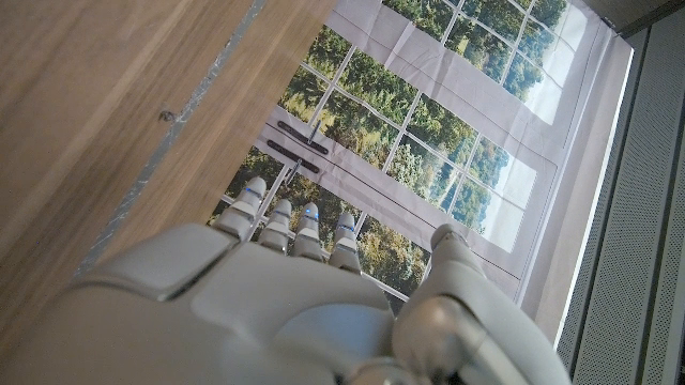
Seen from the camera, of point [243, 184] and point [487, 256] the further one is point [487, 256].
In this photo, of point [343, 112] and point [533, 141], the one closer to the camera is point [343, 112].
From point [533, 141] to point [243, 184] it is 77.2 cm.
